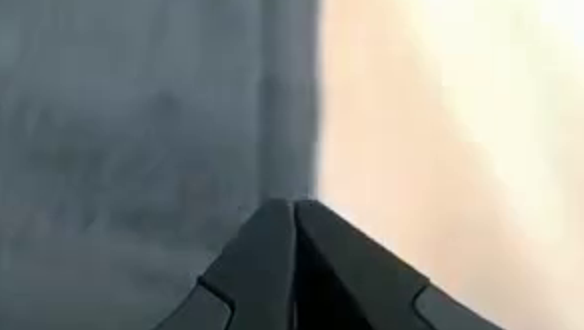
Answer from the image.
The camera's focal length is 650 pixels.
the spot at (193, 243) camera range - 0.132 m.
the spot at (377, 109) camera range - 0.164 m.
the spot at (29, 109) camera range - 0.134 m.
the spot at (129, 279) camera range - 0.125 m.
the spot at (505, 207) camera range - 0.163 m.
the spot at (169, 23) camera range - 0.153 m.
